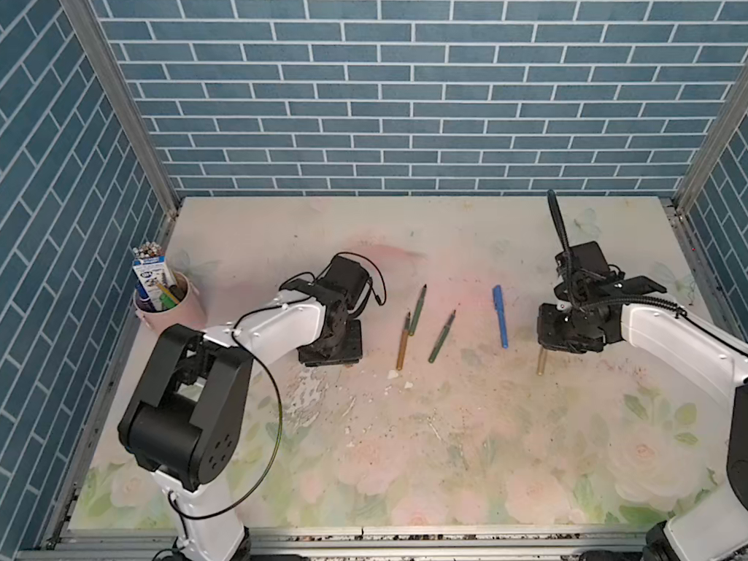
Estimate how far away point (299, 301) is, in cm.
65.4
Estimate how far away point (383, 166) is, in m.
1.20
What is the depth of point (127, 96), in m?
1.04
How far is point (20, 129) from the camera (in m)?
0.79
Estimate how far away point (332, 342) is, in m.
0.79
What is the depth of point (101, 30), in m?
0.95
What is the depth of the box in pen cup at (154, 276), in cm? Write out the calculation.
Opposite edges: (142, 243), (166, 308)
Real span ≈ 11.6 cm
Span in pixels = √((166 − 142)² + (308 − 243)²) = 69 px
Focal length ≈ 540 px
Depth = focal length × real span ÷ span in pixels = 540 × 11.6 ÷ 69 = 90.8 cm
